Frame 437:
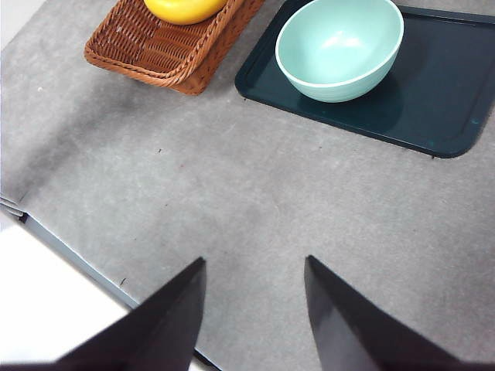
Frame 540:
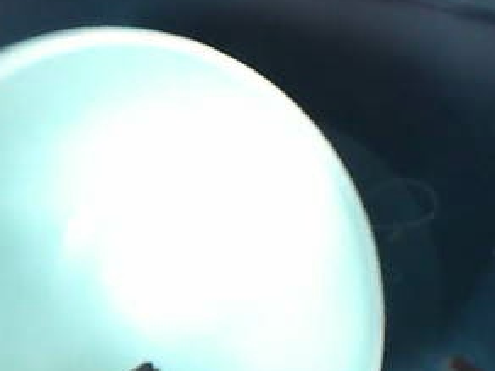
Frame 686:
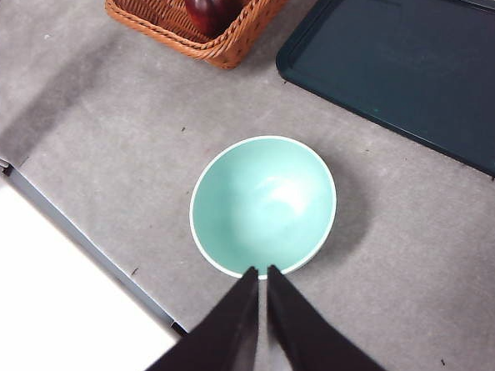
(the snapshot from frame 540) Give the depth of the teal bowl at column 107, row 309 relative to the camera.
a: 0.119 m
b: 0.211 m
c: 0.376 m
b
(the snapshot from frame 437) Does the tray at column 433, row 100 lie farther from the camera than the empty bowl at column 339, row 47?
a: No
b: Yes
a
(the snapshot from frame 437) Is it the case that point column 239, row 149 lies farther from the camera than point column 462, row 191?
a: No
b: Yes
b
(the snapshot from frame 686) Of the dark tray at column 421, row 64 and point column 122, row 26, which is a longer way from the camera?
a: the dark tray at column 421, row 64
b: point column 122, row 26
b
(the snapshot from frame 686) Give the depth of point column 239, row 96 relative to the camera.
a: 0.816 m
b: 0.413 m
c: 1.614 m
b
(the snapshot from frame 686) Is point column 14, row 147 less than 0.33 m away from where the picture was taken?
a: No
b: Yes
a
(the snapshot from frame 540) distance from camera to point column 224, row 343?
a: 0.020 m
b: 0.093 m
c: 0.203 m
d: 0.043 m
c
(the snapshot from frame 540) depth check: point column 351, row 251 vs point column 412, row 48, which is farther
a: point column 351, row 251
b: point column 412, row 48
b
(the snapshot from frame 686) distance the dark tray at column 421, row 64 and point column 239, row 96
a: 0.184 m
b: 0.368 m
a
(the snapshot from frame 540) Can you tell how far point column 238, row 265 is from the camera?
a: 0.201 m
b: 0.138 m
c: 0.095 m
a
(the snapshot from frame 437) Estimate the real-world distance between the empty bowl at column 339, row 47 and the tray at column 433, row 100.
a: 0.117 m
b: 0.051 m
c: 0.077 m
a
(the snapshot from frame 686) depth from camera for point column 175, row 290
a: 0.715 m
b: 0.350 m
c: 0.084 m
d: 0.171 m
b
